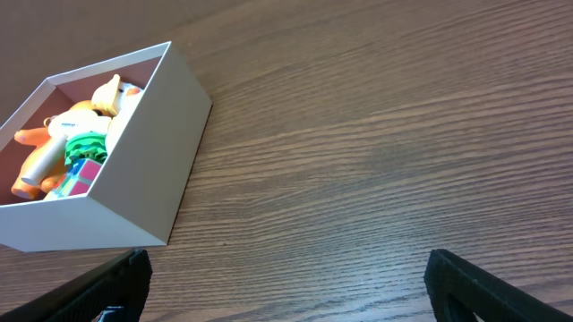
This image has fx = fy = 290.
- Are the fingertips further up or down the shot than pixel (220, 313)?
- up
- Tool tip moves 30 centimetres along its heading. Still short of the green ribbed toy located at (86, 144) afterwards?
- no
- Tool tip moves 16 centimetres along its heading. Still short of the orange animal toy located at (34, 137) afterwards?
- yes
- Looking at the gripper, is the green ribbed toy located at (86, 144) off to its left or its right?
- left
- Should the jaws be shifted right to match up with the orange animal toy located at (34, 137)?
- no
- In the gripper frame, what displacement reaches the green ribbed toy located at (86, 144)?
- left 20.1 centimetres / down 3.6 centimetres / forward 19.8 centimetres
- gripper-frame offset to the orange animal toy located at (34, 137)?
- left 26.9 centimetres / down 3.5 centimetres / forward 21.6 centimetres
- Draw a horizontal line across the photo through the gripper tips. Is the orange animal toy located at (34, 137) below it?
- no
